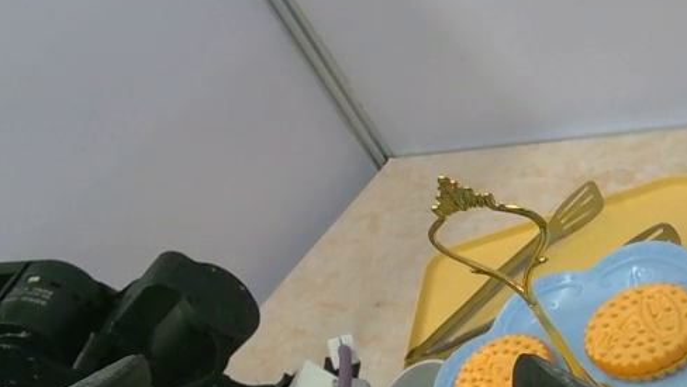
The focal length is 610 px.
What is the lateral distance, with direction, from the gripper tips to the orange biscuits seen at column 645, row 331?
Right by 12 cm
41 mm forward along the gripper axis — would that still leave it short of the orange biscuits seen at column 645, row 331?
Yes
